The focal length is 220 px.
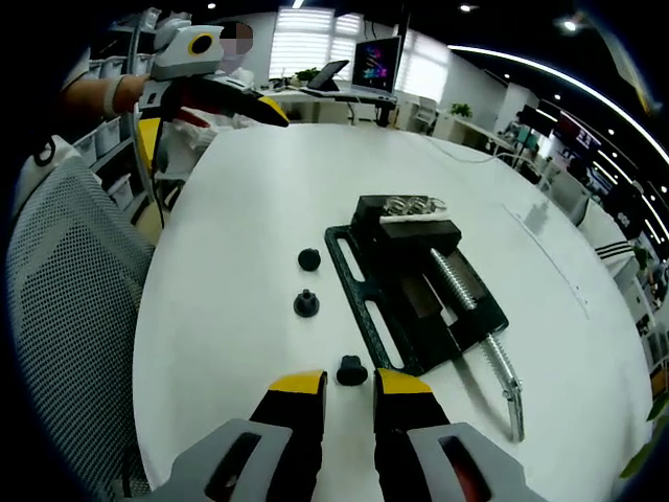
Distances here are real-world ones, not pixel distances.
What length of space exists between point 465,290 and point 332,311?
9.7 cm

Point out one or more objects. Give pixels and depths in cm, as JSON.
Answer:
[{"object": "stopper", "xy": [351, 369], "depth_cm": 11.8}]

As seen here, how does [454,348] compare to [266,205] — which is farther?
[266,205]

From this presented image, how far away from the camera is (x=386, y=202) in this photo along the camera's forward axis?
0.19m

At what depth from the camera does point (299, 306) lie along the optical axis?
149 mm

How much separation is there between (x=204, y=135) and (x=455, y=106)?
4.42 m

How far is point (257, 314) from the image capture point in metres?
0.15

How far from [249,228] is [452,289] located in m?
0.19

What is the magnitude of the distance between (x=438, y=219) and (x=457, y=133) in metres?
4.04

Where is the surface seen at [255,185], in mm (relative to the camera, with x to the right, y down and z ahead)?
(-119, -107, 264)

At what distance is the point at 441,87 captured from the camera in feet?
10.29

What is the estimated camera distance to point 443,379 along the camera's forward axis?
13.3 cm

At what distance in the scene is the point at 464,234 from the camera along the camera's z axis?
0.26 meters

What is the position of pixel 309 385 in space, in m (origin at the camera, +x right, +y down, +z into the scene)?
(-0.015, 0.053, 0.087)

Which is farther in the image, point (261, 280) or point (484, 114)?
point (484, 114)

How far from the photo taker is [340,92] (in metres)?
0.54

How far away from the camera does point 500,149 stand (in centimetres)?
284.8

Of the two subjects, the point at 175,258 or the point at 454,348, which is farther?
the point at 175,258
